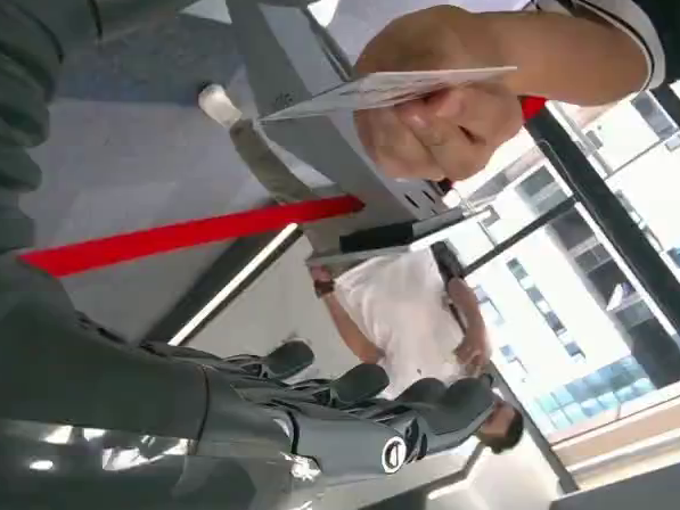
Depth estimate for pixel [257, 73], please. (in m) The depth is 1.318 m.
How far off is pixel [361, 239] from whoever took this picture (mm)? Depth: 1194 mm.
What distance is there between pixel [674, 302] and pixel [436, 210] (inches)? Looks like 61.4 in.
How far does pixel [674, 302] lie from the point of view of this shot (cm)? Around 208.8 cm.
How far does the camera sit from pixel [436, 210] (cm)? It's roughly 120.7 cm from the lens.
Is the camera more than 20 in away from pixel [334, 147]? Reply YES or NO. YES
